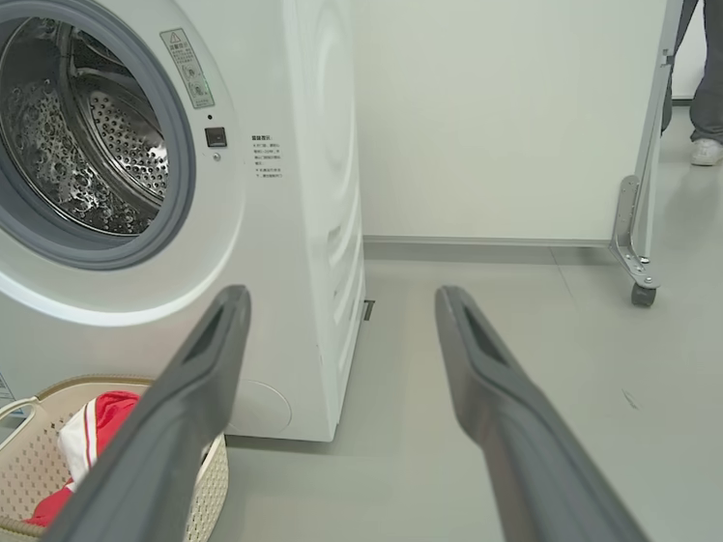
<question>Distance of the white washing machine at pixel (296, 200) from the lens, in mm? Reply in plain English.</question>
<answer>The range from the camera to the white washing machine at pixel (296, 200) is 487 mm.</answer>
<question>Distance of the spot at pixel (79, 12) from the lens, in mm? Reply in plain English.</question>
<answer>The range from the camera to the spot at pixel (79, 12) is 441 mm.</answer>
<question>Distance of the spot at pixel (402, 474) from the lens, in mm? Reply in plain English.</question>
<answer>The range from the camera to the spot at pixel (402, 474) is 629 mm.</answer>
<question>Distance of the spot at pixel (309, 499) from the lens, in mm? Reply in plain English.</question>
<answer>The range from the camera to the spot at pixel (309, 499) is 596 mm.</answer>
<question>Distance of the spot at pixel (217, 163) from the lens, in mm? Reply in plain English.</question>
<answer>The range from the camera to the spot at pixel (217, 163) is 494 mm.</answer>
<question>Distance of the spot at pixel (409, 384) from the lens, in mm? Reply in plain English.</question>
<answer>The range from the camera to the spot at pixel (409, 384) is 797 mm.</answer>
